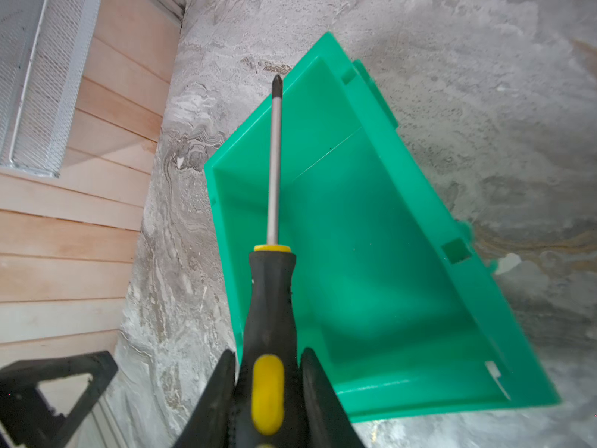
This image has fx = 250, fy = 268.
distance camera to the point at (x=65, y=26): 0.29 m.
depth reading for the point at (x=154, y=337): 0.35 m.
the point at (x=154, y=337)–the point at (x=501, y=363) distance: 0.39 m.
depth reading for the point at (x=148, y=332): 0.36 m.
